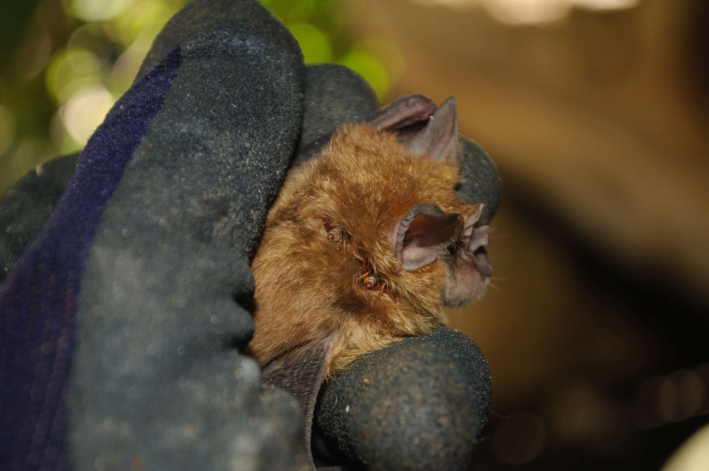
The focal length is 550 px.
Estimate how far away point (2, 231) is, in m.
0.073
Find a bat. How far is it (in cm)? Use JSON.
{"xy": [365, 247], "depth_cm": 7.5}
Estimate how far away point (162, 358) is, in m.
0.053
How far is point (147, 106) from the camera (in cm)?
6.4
